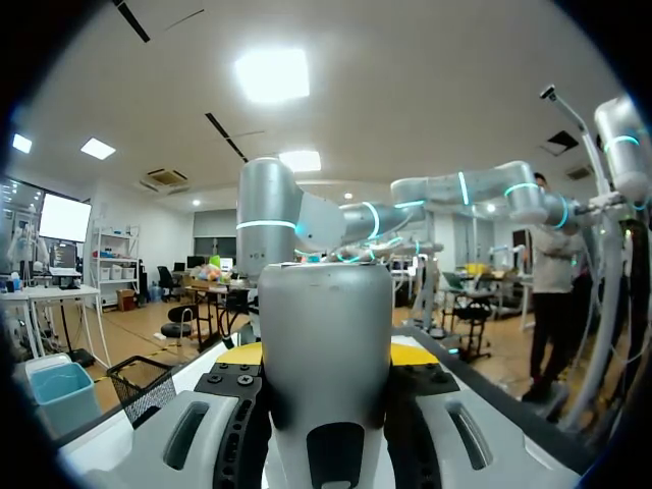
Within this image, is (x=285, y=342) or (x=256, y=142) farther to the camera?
(x=256, y=142)

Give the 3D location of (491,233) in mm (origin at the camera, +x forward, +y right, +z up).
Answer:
(4404, 4107, 462)

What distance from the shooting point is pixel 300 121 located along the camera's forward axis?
7.123 feet

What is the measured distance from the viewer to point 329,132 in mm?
2444

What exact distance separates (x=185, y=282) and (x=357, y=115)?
4.752 metres

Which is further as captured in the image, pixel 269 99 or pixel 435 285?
pixel 435 285

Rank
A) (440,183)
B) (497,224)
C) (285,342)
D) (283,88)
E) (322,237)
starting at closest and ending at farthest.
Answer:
(285,342) → (322,237) → (440,183) → (283,88) → (497,224)

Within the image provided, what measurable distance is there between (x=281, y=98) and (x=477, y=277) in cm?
458.4

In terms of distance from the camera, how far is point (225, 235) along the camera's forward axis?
4.935 m

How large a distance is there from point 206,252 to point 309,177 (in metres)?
3.283

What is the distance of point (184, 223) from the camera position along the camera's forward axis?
497.2 centimetres

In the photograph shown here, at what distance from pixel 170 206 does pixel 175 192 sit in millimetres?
934

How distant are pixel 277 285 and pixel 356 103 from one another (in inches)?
93.57

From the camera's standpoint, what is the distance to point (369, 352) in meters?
0.069

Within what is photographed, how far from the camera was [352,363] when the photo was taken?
0.219 feet

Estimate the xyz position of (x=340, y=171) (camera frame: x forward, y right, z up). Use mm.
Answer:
(3617, 171, 1411)

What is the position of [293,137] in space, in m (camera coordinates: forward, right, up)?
(2.502, -0.484, 1.497)

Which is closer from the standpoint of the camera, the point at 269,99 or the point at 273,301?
the point at 273,301

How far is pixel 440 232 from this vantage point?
192.84 inches

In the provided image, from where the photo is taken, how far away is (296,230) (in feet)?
1.231

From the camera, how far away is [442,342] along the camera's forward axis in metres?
1.688

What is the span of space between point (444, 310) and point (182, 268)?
5.938m

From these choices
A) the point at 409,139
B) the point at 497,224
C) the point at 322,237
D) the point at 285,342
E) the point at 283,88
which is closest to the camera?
the point at 285,342
